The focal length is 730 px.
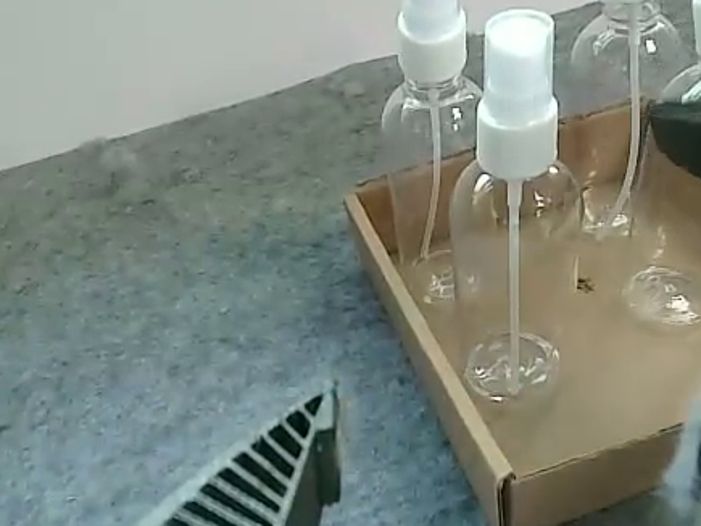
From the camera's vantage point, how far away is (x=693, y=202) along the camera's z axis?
0.315m

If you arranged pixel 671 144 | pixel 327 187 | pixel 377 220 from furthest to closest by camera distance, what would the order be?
pixel 327 187 > pixel 377 220 > pixel 671 144

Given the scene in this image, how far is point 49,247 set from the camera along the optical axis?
378 millimetres

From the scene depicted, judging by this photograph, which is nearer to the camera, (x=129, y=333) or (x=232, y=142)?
(x=129, y=333)

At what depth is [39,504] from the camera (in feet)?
0.871

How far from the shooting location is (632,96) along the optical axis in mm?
276

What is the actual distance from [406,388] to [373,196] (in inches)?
3.26

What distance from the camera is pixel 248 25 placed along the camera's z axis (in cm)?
43.1

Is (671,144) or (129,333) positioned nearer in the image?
(671,144)

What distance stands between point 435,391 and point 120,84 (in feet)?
0.935

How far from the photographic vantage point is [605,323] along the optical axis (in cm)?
28.5

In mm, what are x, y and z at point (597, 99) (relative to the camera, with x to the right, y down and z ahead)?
(97, -65, 288)

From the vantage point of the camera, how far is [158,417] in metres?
0.286

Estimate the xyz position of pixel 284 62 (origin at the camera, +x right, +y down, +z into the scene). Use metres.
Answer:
(-0.040, -0.122, 0.451)

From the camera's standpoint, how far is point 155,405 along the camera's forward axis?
291mm

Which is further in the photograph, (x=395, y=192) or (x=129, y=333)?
(x=129, y=333)

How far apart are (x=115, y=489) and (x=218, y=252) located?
0.127 m

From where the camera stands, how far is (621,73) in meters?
0.273

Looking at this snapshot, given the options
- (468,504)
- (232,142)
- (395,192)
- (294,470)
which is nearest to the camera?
(294,470)

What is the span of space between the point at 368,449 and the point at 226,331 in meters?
0.090

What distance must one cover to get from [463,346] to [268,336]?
85 millimetres

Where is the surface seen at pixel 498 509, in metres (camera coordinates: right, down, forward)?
(0.044, 0.073, 0.211)

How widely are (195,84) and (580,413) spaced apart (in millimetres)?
302
